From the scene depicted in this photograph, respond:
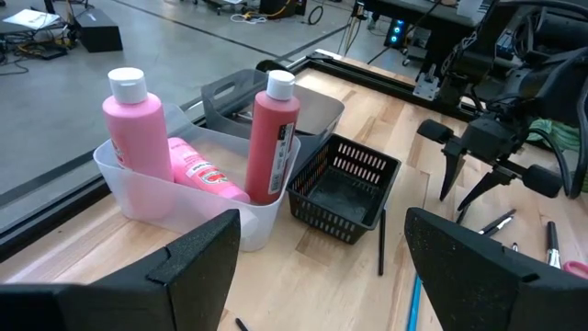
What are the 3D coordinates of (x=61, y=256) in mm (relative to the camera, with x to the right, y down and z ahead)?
(-234, 87, 292)

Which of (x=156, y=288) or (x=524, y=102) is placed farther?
(x=524, y=102)

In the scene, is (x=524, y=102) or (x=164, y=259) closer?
(x=164, y=259)

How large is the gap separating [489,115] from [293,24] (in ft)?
14.874

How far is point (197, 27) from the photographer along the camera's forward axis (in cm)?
361.4

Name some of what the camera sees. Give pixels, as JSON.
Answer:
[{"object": "clear bin", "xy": [175, 199]}]

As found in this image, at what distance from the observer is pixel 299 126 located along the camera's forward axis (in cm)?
54.6

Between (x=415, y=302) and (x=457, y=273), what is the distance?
10.60 inches

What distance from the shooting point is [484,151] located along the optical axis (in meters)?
0.368

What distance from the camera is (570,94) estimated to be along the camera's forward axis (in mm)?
308

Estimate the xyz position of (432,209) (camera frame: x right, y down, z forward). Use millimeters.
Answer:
(202, 61, 441)

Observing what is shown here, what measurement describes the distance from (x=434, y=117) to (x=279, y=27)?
156.50 inches

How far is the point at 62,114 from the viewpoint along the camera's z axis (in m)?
1.972

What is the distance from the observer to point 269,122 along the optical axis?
0.313 m

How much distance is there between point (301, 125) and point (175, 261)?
48.6cm

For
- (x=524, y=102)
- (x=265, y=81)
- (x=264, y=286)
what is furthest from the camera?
(x=265, y=81)

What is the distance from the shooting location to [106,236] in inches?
12.49

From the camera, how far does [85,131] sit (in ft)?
6.171
